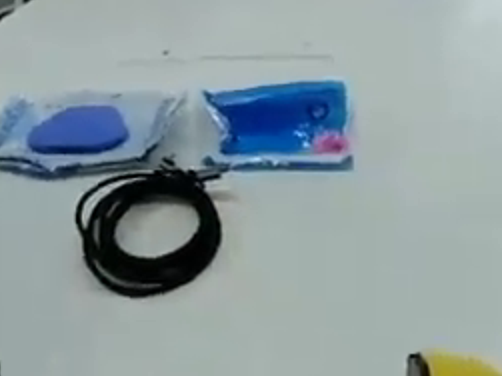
depth from camera for the blue pouch @ (289, 123)
about 36.9 cm

wondering how long the blue pouch @ (289, 123) is
about 12.0 cm

